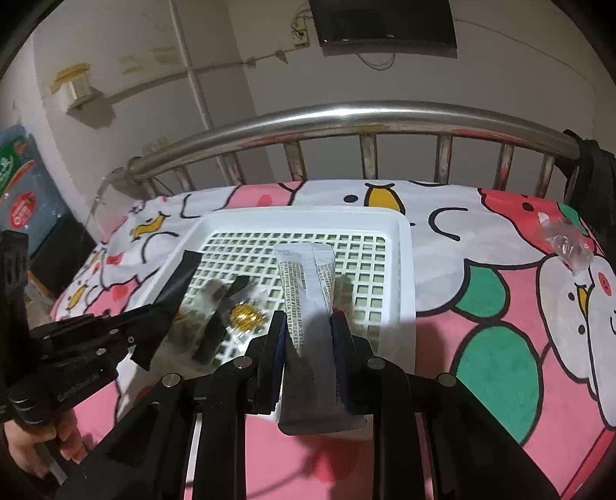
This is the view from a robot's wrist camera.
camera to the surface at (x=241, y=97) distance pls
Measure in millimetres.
1121 mm

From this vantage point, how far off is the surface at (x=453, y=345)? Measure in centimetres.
18.2 cm

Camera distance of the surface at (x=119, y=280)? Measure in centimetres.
33.1 cm

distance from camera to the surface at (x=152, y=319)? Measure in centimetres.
14.6 cm

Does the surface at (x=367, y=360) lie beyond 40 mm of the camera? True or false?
true

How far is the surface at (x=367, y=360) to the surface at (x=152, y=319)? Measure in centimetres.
15.3 cm

